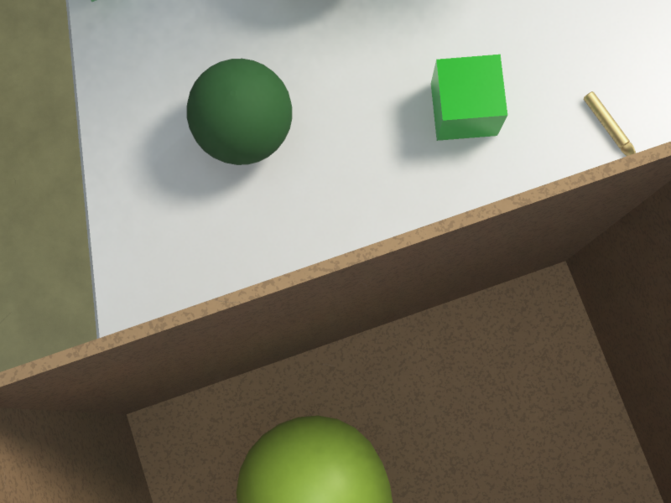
**Of the cube located at (468, 97) and the point at (9, 440), which lies nearer to the camera?**
The point at (9, 440).

**The ball located at (239, 111) is how far from the cube located at (468, 97)?**
About 12.2 centimetres.

**camera to the point at (174, 435) distance pls**
About 47.8 centimetres.

**Please report the distance between the lens and the ball located at (239, 111).**
About 45.7 centimetres.

**What depth does the camera see the point at (603, 20) at?**
About 52.2 centimetres.

**Estimate the real-world distance between the point at (267, 154) and the point at (174, 435).**
About 15.7 centimetres.

**What is the depth value of the point at (461, 140)?**
About 50.9 centimetres.

